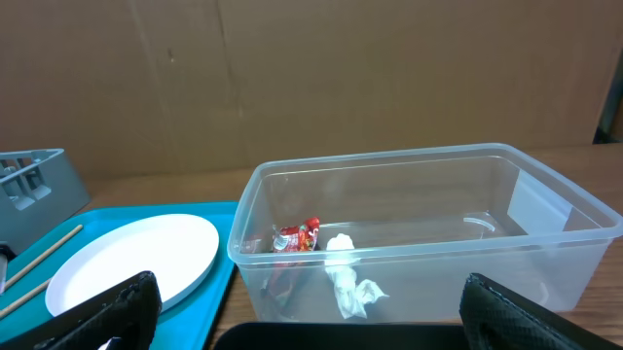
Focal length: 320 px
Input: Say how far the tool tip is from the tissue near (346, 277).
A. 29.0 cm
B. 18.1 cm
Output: B.
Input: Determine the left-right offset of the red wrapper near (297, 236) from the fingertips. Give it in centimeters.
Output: left: 1.6 cm
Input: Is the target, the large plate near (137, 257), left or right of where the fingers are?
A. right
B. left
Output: B.
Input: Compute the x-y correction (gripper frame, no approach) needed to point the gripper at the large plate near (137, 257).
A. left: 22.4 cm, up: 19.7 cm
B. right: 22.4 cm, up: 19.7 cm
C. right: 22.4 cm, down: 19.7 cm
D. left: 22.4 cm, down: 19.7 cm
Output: D.
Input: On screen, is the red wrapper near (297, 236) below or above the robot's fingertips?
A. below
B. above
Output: B.
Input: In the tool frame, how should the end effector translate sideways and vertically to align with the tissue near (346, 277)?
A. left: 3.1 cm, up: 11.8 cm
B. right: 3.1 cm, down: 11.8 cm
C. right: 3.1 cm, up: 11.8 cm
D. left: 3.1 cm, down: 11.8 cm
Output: B.
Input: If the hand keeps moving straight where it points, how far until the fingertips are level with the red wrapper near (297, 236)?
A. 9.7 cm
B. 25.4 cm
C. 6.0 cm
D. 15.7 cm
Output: B.
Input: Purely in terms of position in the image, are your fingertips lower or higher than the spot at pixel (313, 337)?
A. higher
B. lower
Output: A.
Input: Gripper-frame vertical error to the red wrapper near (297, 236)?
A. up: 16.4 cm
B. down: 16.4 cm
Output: B.
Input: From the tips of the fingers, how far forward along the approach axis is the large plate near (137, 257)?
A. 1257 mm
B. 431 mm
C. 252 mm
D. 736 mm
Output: C.
